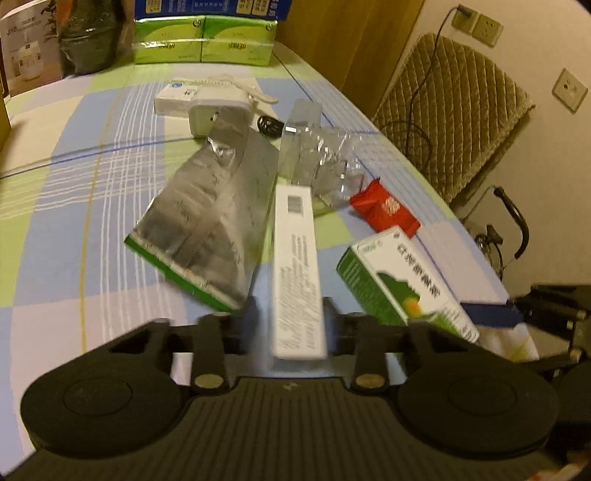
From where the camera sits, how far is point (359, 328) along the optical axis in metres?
0.090

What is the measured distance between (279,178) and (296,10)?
59.8 cm

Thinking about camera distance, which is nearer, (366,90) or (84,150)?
(84,150)

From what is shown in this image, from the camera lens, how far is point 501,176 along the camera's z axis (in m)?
0.585

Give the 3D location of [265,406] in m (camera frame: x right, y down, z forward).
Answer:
(-0.005, 0.038, 0.053)

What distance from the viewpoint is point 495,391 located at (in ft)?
0.147

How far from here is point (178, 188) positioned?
153 millimetres

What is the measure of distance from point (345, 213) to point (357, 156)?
0.110m

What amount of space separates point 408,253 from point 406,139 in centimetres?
70.7

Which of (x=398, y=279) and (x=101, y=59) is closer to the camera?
(x=398, y=279)

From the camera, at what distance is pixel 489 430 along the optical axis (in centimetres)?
3.5

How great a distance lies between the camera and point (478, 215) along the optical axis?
55.0cm

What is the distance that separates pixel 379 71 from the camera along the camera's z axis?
31.70 inches

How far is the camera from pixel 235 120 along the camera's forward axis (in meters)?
0.218

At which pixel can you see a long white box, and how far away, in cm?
(297, 266), 14.8 cm

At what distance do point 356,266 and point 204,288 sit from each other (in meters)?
0.103

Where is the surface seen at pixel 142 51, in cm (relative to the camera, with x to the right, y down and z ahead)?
(-26.8, -33.6, 36.6)

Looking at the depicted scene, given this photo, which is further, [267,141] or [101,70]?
[101,70]
